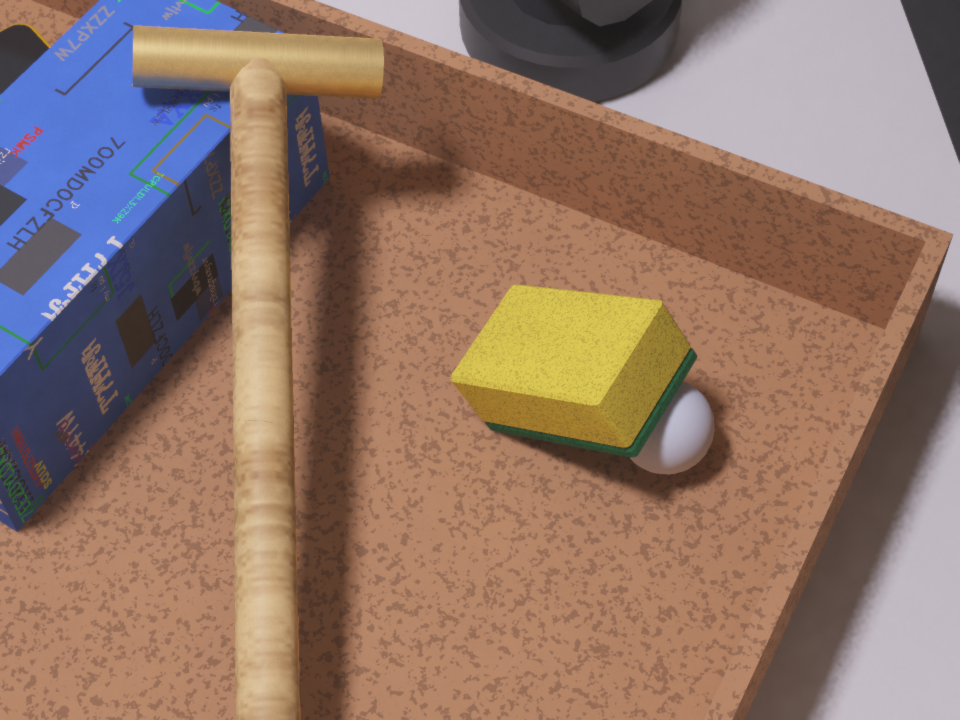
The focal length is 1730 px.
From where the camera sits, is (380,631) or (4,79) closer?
(380,631)

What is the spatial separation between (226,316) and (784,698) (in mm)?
317

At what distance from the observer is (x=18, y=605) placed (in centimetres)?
75.0

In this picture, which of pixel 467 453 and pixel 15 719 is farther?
pixel 467 453

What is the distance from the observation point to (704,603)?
2.441ft

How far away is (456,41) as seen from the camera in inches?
36.71

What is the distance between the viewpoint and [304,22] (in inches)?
33.43

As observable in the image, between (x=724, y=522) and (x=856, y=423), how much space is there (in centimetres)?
8.7

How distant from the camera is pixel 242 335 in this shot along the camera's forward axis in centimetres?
71.7

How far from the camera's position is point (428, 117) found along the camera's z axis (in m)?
0.861

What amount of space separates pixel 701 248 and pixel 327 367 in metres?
0.190

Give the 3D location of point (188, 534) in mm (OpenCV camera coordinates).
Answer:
(-130, 78, 767)

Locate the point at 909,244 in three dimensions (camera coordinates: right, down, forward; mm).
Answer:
(190, -51, 765)

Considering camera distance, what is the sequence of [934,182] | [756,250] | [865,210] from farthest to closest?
[934,182] > [756,250] > [865,210]

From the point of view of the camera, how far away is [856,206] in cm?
77.0

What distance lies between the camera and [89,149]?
2.508ft

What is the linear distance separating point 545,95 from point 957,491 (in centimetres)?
26.2
